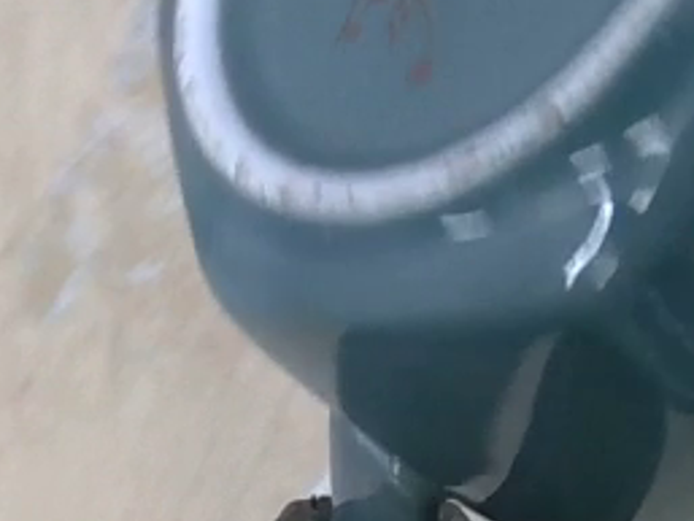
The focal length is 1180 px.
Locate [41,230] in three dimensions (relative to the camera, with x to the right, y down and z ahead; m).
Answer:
(-0.061, -0.005, 0.240)

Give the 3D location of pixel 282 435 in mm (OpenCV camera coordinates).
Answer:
(-12, 33, 219)

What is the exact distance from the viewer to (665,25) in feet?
0.216

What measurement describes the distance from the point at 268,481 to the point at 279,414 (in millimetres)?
13

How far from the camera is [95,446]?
0.775 ft

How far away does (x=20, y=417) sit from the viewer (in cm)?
24.4

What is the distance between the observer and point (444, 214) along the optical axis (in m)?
0.070

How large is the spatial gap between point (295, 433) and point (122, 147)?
65 millimetres

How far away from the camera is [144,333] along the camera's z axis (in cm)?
23.1

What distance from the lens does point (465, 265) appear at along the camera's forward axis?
0.069 metres

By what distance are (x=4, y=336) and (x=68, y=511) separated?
0.039m

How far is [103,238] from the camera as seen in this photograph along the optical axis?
0.234 meters

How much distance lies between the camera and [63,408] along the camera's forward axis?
239mm

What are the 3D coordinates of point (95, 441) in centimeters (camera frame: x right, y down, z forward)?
(-5.1, 3.7, 23.6)

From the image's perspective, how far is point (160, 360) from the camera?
0.230 meters
